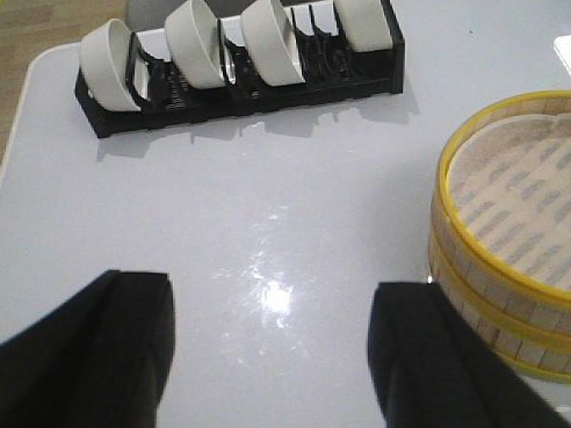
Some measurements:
Question: Of the spot at pixel (378, 42) and the spot at pixel (489, 172), which sits deeper in the scene?
Answer: the spot at pixel (378, 42)

Question: Does the spot at pixel (462, 128) or the spot at pixel (60, 19) sit farther from the camera?
Answer: the spot at pixel (60, 19)

Question: Does the spot at pixel (73, 300) fall at a range of less than 15 cm from the camera?
Answer: yes

Question: Distance, the spot at pixel (60, 19) to the spot at pixel (432, 295)?
Answer: around 256.0 cm

Question: What's the length of the vector from the spot at pixel (378, 42) to the spot at pixel (489, 172)?
Answer: around 23.7 cm

Question: I want to know how far the spot at pixel (462, 128) is from the spot at pixel (262, 58).
Answer: around 27.3 cm

